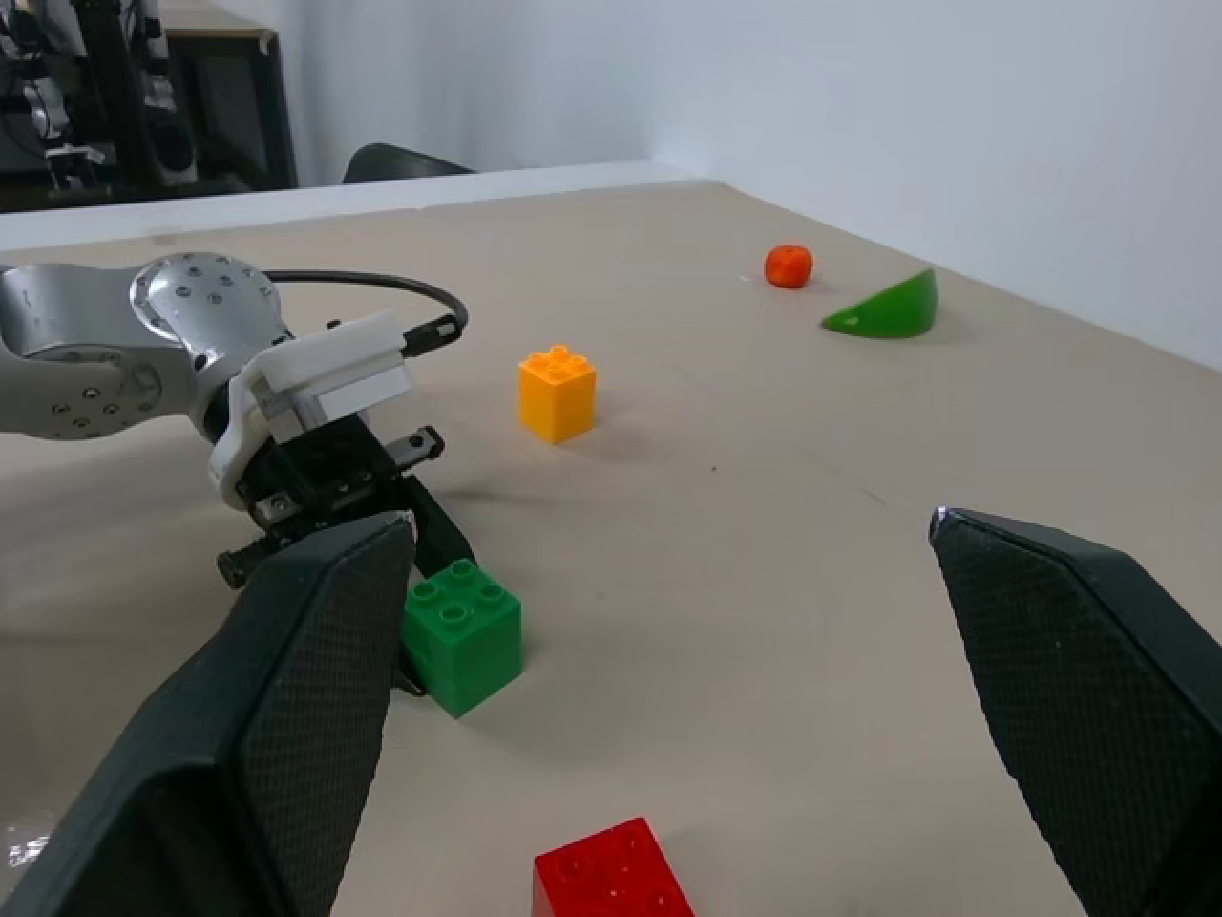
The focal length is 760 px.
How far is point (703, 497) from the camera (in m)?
0.372
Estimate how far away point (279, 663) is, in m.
0.063
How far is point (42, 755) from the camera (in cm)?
23.2
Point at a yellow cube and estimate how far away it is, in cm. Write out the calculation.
Pixel: (556, 392)
Edges: (557, 344), (557, 444)
Size in the image = 444 − 344 = 100 px
Real size ≈ 5.2 cm
Depth = focal length × real size / size in the image = 760 × 5.2 / 100 = 39.5 cm
